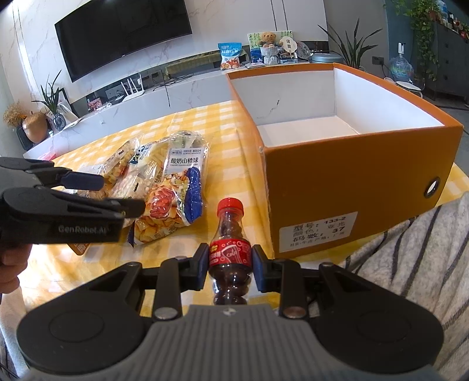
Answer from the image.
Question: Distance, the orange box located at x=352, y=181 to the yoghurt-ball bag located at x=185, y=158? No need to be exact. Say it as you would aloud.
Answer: Eight inches

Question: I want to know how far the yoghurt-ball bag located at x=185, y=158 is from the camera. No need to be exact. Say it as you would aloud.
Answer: Eleven inches

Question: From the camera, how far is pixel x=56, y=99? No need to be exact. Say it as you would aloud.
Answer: Fifty-eight inches

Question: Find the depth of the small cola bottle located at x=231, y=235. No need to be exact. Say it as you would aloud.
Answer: Five inches

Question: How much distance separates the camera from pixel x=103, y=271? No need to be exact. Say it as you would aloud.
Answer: Eight inches

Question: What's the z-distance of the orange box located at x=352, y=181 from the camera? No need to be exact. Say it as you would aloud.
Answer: Five inches

